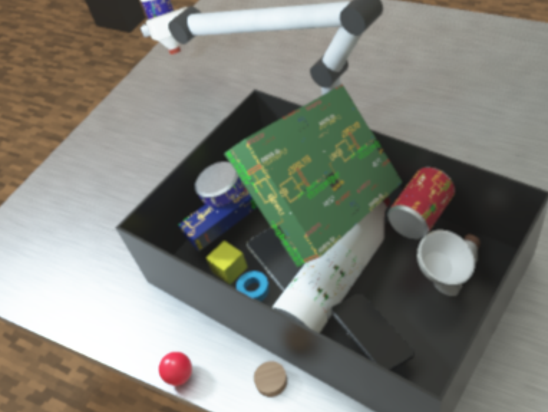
Of the surface at column 225, row 295 and the block at column 227, row 261, the one in front from the camera's view is the surface at column 225, row 295.
The box at column 314, row 174 lies at roughly 96 centimeters from the camera.
The can at column 218, row 184 lies at roughly 109 centimeters from the camera.
The surface at column 228, row 155 has a depth from the camera of 93 centimeters.
The camera sees the cylinder at column 270, row 379 at a depth of 98 centimeters.
Of the surface at column 109, row 204 and the surface at column 147, row 214, the camera is closer to the surface at column 147, row 214.
